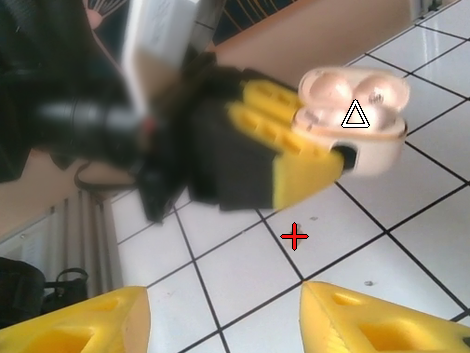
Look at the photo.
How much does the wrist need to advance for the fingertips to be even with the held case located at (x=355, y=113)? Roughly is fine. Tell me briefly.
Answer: Approx. 0.11 metres.
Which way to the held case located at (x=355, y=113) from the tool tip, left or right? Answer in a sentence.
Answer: I'm going with right.
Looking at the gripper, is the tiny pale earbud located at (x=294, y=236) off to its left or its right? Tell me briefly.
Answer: Right, I think.
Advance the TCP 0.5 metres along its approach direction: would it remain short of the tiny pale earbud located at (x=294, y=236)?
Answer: No.
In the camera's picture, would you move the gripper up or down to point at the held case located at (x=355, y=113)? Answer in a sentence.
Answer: Nudge it up.
